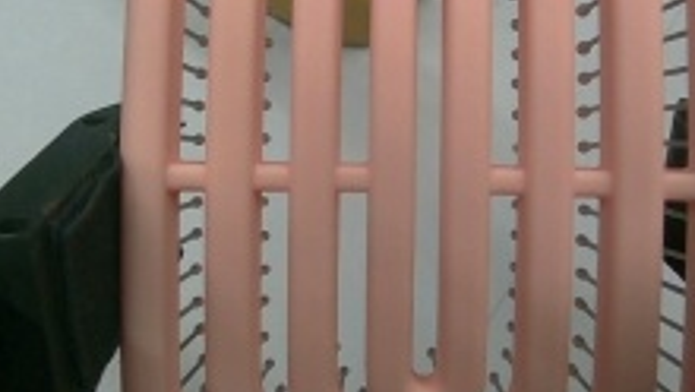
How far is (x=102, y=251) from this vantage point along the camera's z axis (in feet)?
0.240

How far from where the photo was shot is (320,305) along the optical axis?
0.076 m

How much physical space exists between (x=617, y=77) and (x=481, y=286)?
27mm

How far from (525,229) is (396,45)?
25 millimetres

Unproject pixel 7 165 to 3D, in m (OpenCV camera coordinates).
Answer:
(-0.106, -0.010, 0.215)

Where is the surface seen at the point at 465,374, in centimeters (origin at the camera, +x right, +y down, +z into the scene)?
(1.3, 1.9, 7.7)

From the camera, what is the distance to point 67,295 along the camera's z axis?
0.066 metres

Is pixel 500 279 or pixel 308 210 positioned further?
pixel 500 279

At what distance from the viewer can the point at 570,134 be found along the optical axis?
0.242 feet

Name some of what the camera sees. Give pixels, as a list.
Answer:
- pink vented hairbrush (434, 137)

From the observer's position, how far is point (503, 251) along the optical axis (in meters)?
0.210

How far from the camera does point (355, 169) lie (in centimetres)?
7.6

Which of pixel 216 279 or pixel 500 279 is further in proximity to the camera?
pixel 500 279

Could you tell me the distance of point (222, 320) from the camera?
7.7 centimetres

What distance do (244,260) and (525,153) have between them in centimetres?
3.3

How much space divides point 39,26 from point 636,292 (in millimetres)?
232

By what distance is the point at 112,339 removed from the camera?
0.078 metres
